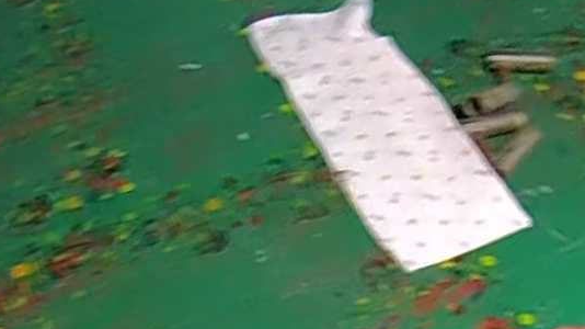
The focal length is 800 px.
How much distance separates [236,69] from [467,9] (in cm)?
25.1

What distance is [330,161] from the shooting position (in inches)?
27.23

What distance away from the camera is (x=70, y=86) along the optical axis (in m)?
0.76

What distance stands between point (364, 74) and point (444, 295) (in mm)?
234

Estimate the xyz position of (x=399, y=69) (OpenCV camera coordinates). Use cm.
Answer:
(10.0, -8.9, 74.1)

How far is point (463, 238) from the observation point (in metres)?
0.64

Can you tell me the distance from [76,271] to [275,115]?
21.6 cm

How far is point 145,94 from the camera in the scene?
0.75 metres

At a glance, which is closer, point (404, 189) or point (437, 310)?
point (437, 310)

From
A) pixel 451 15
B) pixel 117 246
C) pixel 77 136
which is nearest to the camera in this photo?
pixel 117 246

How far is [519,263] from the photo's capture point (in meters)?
0.62

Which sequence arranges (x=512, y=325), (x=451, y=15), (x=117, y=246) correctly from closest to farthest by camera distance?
1. (x=512, y=325)
2. (x=117, y=246)
3. (x=451, y=15)

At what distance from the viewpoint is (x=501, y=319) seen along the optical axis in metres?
0.60

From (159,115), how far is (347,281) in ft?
0.79

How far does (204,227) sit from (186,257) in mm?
31

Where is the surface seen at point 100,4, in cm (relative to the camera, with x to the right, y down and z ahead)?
(-19.2, -16.0, 82.2)

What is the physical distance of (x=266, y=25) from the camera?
79.3cm

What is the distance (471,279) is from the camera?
61.9cm

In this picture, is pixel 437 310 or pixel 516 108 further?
pixel 516 108

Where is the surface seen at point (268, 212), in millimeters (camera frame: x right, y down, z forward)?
(-19, 39, 661)

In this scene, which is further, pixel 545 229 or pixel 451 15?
pixel 451 15

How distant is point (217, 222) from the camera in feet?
2.16

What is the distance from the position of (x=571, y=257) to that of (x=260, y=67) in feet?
1.10
